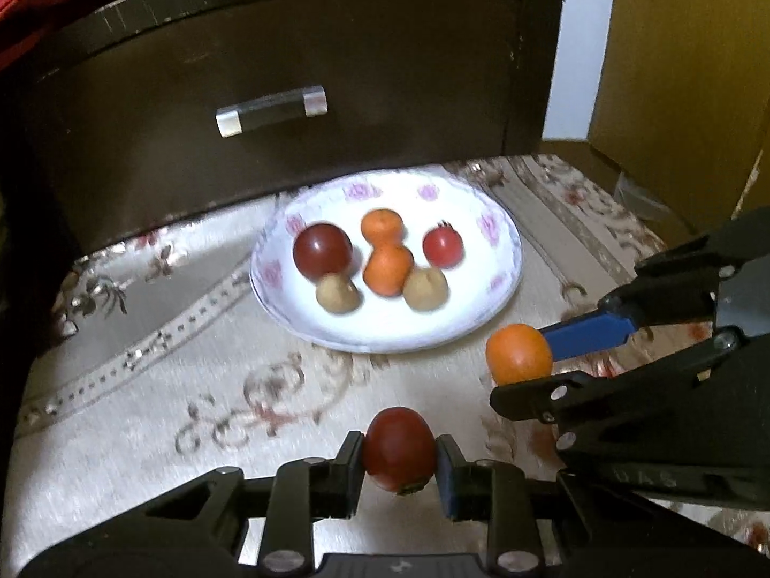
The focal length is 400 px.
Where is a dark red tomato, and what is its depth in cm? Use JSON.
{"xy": [399, 448], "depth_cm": 14.5}
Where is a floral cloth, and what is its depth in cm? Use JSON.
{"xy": [145, 417], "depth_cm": 21.3}
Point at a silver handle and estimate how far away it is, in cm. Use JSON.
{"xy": [270, 110], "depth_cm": 26.3}
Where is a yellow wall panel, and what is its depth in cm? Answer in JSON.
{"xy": [680, 68], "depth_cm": 47.5}
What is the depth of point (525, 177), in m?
0.36
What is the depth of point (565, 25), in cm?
57.7
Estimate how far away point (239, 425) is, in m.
0.21
